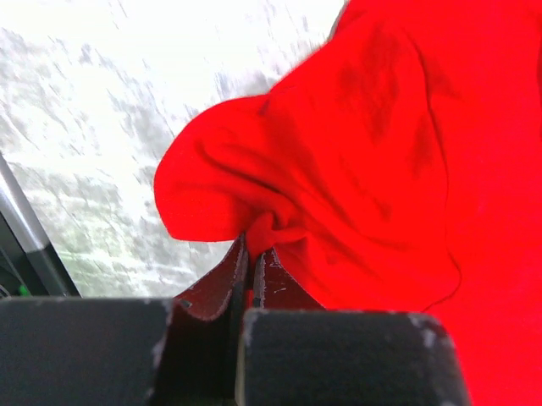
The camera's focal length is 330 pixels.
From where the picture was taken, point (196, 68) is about 13.4 centimetres away.
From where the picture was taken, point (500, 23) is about 12.4 centimetres away.
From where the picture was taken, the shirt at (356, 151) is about 14.2 centimetres away.
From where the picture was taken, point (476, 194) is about 14.8 centimetres away.
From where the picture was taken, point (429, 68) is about 13.1 centimetres away.
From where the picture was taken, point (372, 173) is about 14.5 centimetres away.
